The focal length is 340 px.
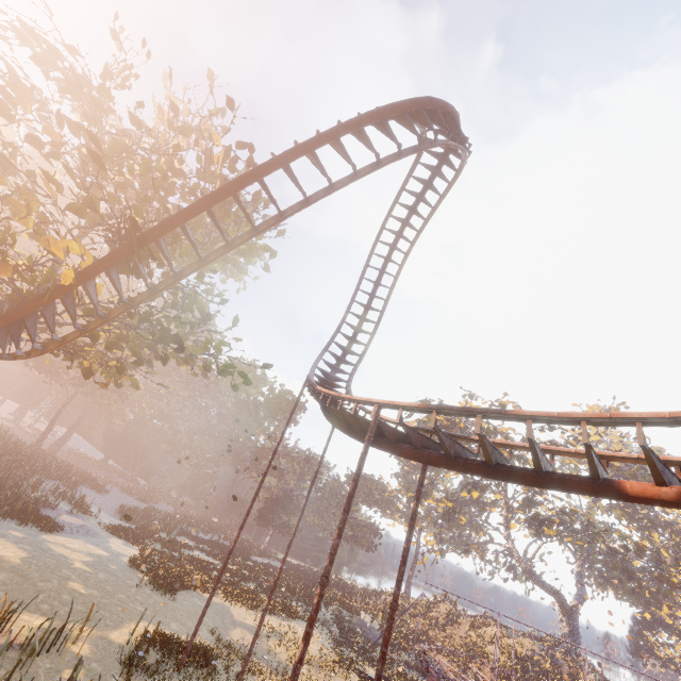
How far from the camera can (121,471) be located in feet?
236

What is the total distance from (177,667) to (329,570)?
8.79 m

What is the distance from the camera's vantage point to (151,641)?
11836 millimetres

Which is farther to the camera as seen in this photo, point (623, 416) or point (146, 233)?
point (146, 233)

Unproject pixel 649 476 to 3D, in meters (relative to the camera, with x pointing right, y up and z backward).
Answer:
(37.42, -16.42, -41.22)

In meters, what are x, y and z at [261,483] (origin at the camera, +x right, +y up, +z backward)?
(-3.38, -6.11, -14.54)

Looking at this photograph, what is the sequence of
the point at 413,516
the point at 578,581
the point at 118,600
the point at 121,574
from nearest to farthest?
the point at 413,516 < the point at 118,600 < the point at 121,574 < the point at 578,581

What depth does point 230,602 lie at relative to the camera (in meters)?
21.4

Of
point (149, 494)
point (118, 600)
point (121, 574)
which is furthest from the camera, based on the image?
point (149, 494)

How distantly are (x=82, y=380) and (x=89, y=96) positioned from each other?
44713 millimetres

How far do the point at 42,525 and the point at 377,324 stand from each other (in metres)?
24.4

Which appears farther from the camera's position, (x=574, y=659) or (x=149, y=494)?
(x=149, y=494)

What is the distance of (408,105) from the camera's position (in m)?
11.1

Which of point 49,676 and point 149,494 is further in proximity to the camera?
point 149,494

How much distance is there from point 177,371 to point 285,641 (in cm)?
4834

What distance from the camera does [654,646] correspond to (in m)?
50.2

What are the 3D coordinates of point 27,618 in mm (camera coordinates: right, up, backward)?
(-10469, -9296, -11375)

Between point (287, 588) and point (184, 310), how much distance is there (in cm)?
3000

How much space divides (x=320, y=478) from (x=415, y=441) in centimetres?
7123

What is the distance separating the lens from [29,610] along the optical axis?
1188 centimetres

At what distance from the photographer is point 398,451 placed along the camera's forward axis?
8914mm

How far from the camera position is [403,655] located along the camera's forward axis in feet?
99.6

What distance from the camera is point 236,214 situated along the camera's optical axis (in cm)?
1691
